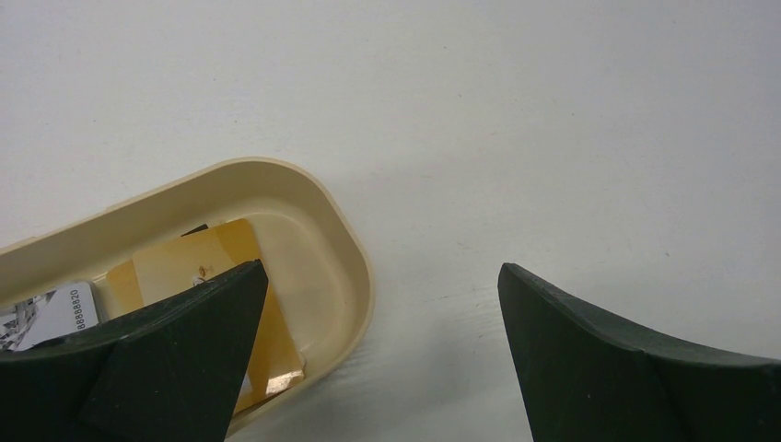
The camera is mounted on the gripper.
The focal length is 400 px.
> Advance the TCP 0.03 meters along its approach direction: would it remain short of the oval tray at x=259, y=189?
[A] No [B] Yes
B
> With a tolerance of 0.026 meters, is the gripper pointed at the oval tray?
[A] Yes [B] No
B
